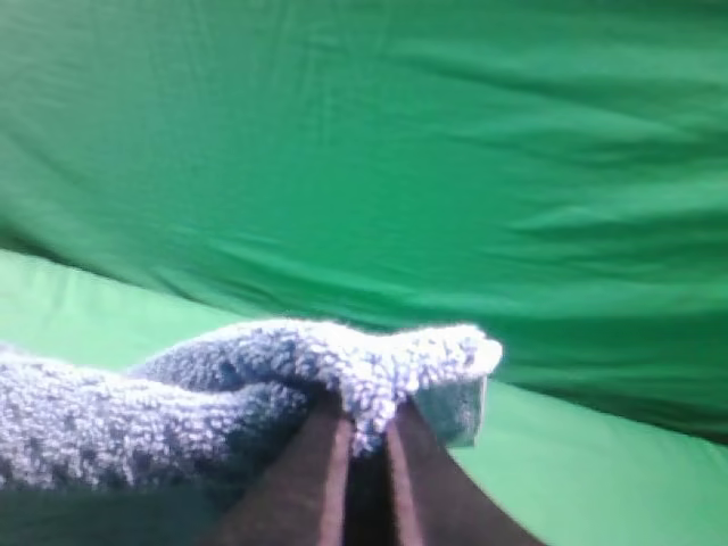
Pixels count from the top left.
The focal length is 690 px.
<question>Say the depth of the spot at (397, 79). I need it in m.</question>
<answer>The camera is 0.432 m from the spot at (397, 79).</answer>
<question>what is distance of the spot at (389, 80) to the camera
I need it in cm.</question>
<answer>Estimated at 43.4 cm.</answer>
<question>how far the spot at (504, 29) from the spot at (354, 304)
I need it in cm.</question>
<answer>Around 29.5 cm.</answer>
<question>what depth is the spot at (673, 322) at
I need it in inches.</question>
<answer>Depth: 21.5 in.</answer>
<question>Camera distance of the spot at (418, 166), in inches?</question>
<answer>It's 19.1 in away.</answer>
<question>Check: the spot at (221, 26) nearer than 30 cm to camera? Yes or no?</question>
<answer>No</answer>
